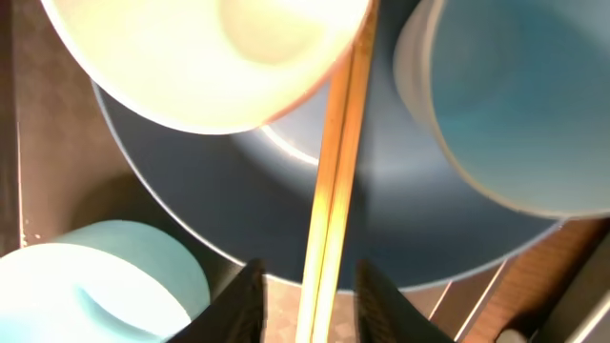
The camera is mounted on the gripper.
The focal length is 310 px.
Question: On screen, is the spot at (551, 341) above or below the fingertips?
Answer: The spot at (551, 341) appears below the fingertips in the photo.

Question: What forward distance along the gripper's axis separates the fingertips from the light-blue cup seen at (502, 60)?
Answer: Approx. 74 mm.

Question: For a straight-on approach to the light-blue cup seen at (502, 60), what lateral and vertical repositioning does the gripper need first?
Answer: About 89 mm right and 59 mm up.

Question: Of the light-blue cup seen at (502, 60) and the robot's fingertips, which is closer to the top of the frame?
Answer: The light-blue cup seen at (502, 60) is nearer the top of the frame than the robot's fingertips.

